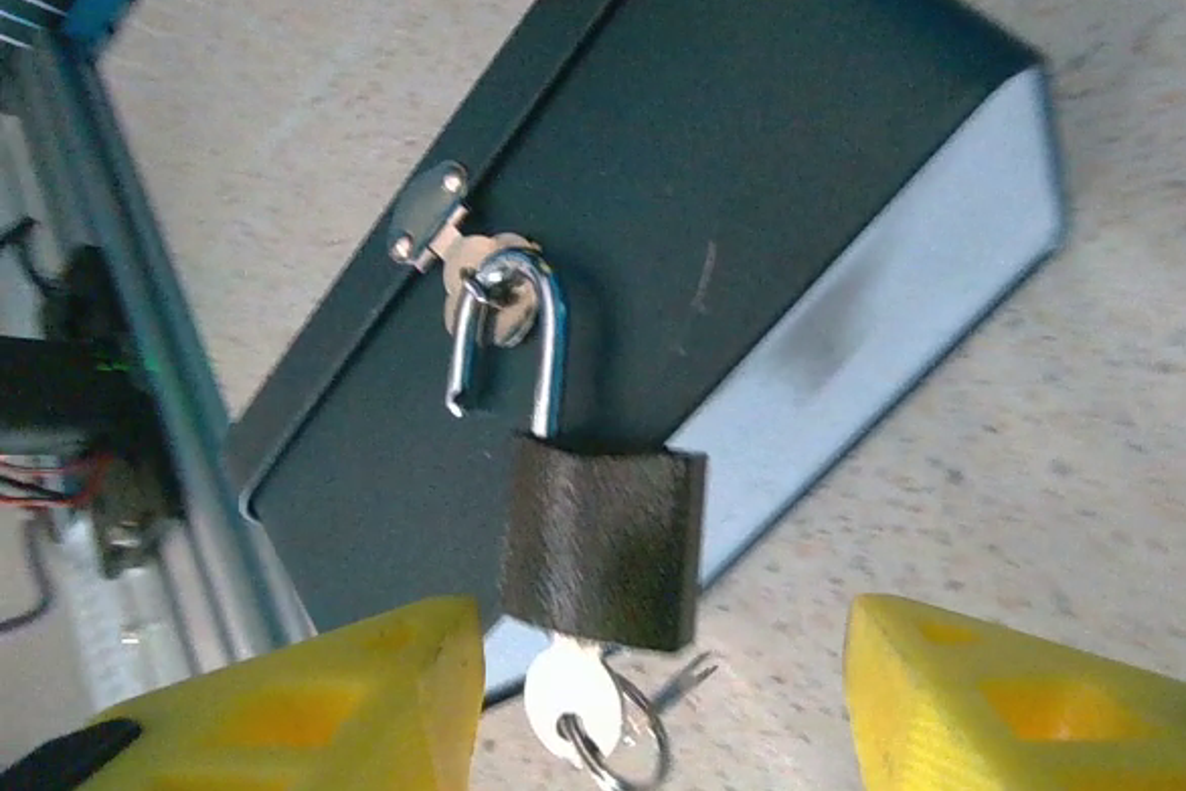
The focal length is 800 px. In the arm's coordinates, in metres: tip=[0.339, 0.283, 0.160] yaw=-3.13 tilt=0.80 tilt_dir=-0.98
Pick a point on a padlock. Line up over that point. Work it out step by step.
Padlock: pixel (604, 547)
Spot straight below the gripper: (922, 548)
Gap right in the image ~ -0.017 m
Gap up in the image ~ 0.009 m
Image right, in the arm's axes = (cos(yaw), sin(yaw)) = (cos(-3.13), sin(-3.13)) = (-1.000, -0.012)
Image up, in the arm's axes = (-sin(yaw), cos(yaw)) = (0.012, -1.000)
Move = gap right * image right + gap up * image up = -0.017 * (-1.000, -0.012) + 0.009 * (0.012, -1.000) = (0.017, -0.009) m
Goal = tip + move = (0.339, 0.283) + (0.017, -0.009) = (0.356, 0.274) m
Distance to move = sqrt(0.017**2 + (-0.009)**2) = 0.019 m
Lined up before the move (within 0.02 m)? 0.019 < 0.02, so yes
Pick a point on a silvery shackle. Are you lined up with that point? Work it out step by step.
Silvery shackle: pixel (549, 346)
Spot straight below the gripper: (922, 548)
Gap right in the image ~ -0.029 m
Gap up in the image ~ 0.039 m
Image right, in the arm's axes = (cos(yaw), sin(yaw)) = (cos(-3.13), sin(-3.13)) = (-1.000, -0.012)
Image up, in the arm's axes = (-sin(yaw), cos(yaw)) = (0.012, -1.000)
Move = gap right * image right + gap up * image up = -0.029 * (-1.000, -0.012) + 0.039 * (0.012, -1.000) = (0.029, -0.039) m
Goal = tip + move = (0.339, 0.283) + (0.029, -0.039) = (0.368, 0.244) m
Distance to move = sqrt(0.029**2 + (-0.039)**2) = 0.049 m
Lined up (within 0.02 m)? 0.049 >= 0.02, so no
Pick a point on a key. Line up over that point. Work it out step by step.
Key: pixel (563, 698)
Spot straight below the gripper: (922, 548)
Gap right in the image ~ -0.029 m
Gap up in the image ~ -0.015 m
Image right, in the arm's axes = (cos(yaw), sin(yaw)) = (cos(-3.13), sin(-3.13)) = (-1.000, -0.012)
Image up, in the arm's axes = (-sin(yaw), cos(yaw)) = (0.012, -1.000)
Move = gap right * image right + gap up * image up = -0.029 * (-1.000, -0.012) + (-0.015) * (0.012, -1.000) = (0.029, 0.015) m
Goal = tip + move = (0.339, 0.283) + (0.029, 0.015) = (0.368, 0.298) m
Distance to move = sqrt(0.029**2 + 0.015**2) = 0.033 m
Lined up before the move (within 0.02 m)? 0.033 >= 0.02, so no
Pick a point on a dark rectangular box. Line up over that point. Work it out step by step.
Dark rectangular box: pixel (810, 134)
Spot straight below the gripper: (922, 548)
Gap right in the image ~ 0.013 m (measured parallel to the ground, though from here the point appears left of the landing spot)
Gap up in the image ~ 0.069 m
Image right, in the arm's axes = (cos(yaw), sin(yaw)) = (cos(-3.13), sin(-3.13)) = (-1.000, -0.012)
Image up, in the arm's axes = (-sin(yaw), cos(yaw)) = (0.012, -1.000)
Move = gap right * image right + gap up * image up = 0.013 * (-1.000, -0.012) + 0.069 * (0.012, -1.000) = (-0.012, -0.069) m
Goal = tip + move = (0.339, 0.283) + (-0.012, -0.069) = (0.327, 0.214) m
Distance to move = sqrt((-0.012)**2 + (-0.069)**2) = 0.070 m
Lined up before the move (within 0.02 m)? 0.070 >= 0.02, so no
